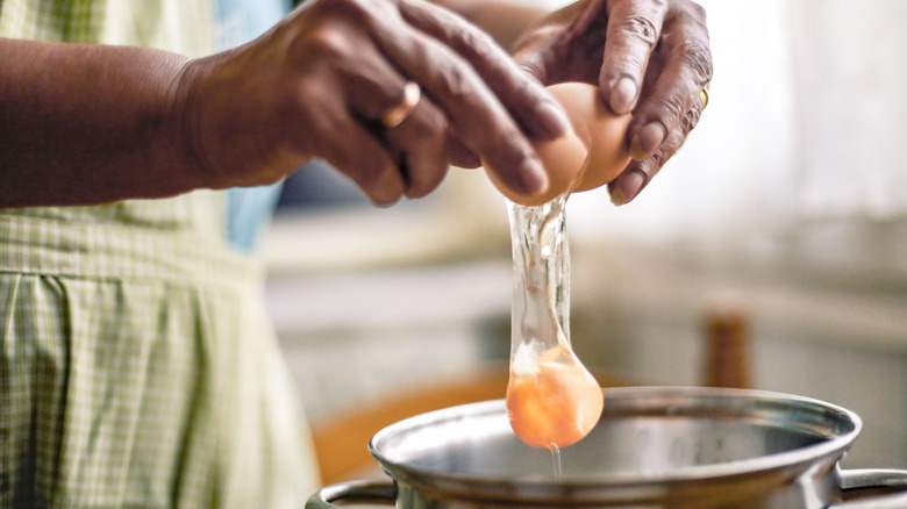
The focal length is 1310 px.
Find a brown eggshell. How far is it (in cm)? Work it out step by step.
Pixel: (579, 147)
Edge pixels: (535, 205), (607, 107)
Size in pixels = √((607 - 535)² + (205 - 107)²) = 122 px
True size ≈ 5.0 cm
Distance = focal length · true size / size in pixels = 1310 · 5.0 / 122 = 53.7 cm
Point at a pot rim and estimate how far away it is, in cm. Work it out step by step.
Pixel: (630, 477)
Edge pixels: (372, 456), (861, 428)
Size in pixels = √((861 - 372)² + (456 - 428)²) = 490 px
True size ≈ 16.9 cm
Distance = focal length · true size / size in pixels = 1310 · 16.9 / 490 = 45.2 cm
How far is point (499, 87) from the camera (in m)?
0.488
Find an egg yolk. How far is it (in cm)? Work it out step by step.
Pixel: (554, 401)
Edge pixels: (522, 439), (581, 365)
Size in pixels = √((581 - 522)² + (439 - 365)²) = 95 px
True size ≈ 4.1 cm
Distance = focal length · true size / size in pixels = 1310 · 4.1 / 95 = 56.5 cm
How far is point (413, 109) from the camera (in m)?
0.481
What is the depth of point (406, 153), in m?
0.492
